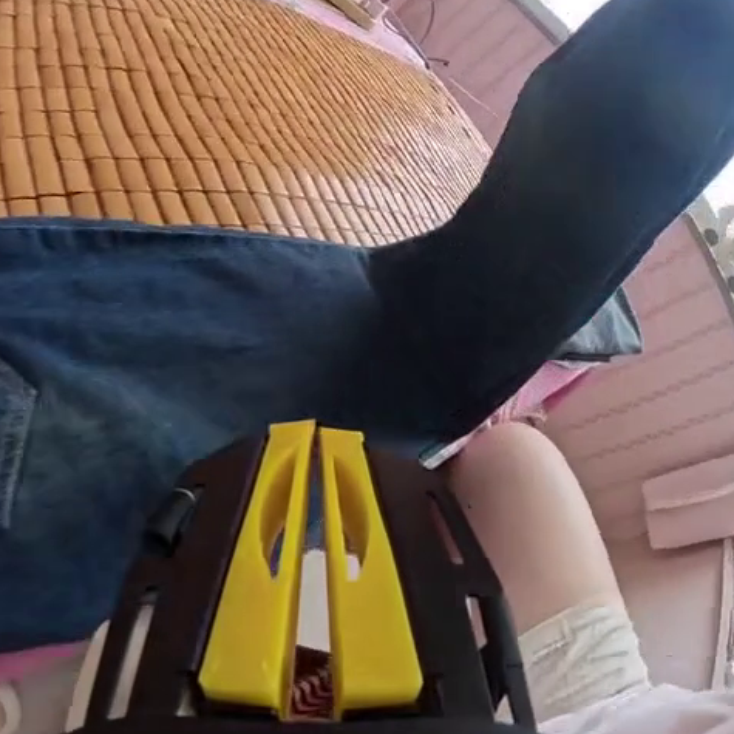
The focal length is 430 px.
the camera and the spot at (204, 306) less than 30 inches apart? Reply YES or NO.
YES
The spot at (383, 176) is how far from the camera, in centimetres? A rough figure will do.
63
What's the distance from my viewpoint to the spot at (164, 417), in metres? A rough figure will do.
0.25
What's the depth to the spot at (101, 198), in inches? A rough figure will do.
12
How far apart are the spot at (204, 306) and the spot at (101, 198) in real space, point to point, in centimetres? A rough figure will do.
14
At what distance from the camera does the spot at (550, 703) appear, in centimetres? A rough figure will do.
25
